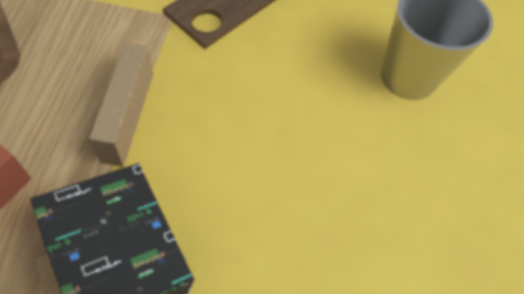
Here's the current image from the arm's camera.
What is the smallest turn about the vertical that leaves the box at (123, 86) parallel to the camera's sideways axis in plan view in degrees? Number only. 82
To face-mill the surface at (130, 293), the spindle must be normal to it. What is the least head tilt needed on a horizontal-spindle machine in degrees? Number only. 78
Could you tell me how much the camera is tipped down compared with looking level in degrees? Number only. 61
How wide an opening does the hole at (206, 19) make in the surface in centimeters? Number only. 3.1
